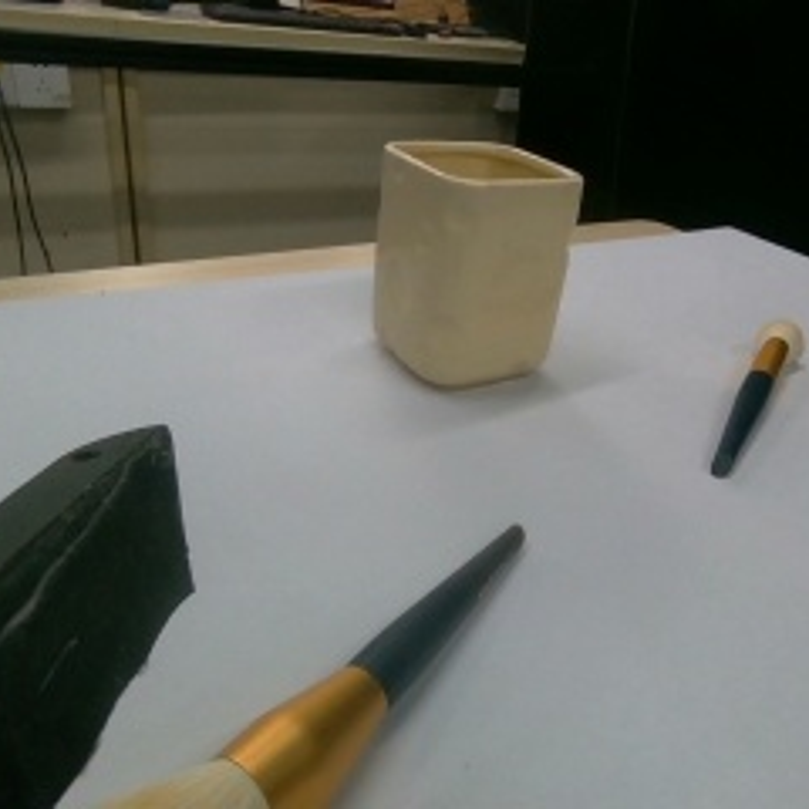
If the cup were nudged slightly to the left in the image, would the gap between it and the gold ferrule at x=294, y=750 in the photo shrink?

yes

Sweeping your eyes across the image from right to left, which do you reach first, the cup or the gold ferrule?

the cup

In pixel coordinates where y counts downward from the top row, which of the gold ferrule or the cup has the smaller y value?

the cup

